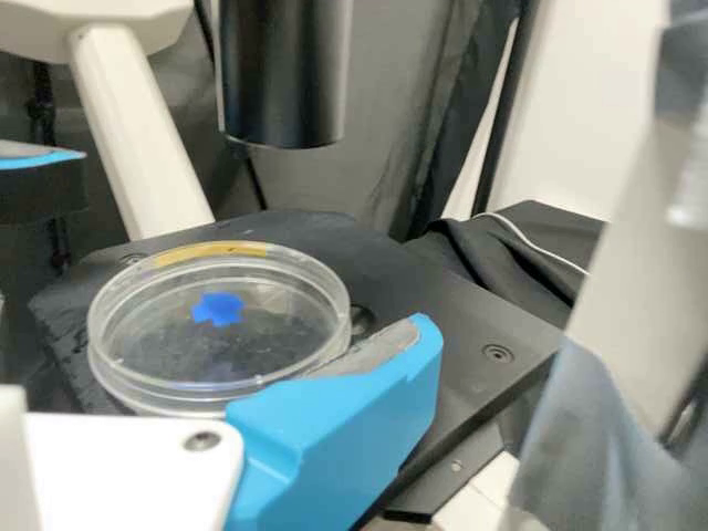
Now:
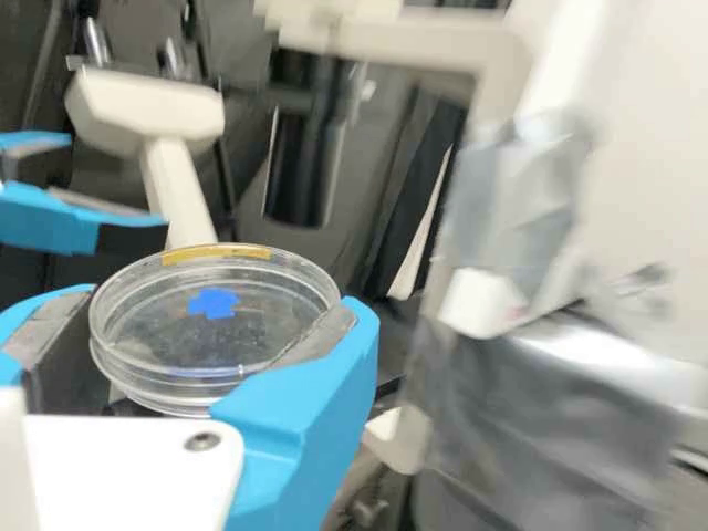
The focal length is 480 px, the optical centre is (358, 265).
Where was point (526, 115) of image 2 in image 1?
out of view
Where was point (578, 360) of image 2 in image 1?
out of view
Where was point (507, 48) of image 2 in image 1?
out of view
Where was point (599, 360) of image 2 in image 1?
out of view
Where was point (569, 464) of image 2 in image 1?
out of view
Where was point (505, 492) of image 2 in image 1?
out of view
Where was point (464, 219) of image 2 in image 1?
out of view
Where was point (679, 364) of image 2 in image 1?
out of view
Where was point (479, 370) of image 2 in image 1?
out of view
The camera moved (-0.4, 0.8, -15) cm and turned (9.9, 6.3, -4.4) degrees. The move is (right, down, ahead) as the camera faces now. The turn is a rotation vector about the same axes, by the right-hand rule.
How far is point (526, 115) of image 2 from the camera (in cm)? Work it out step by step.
Same point in image 1: out of view, so can't triangulate
Depth ≈ 19.1 cm
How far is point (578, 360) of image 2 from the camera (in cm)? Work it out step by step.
Same point in image 1: out of view, so can't triangulate
Depth ≈ 18.5 cm
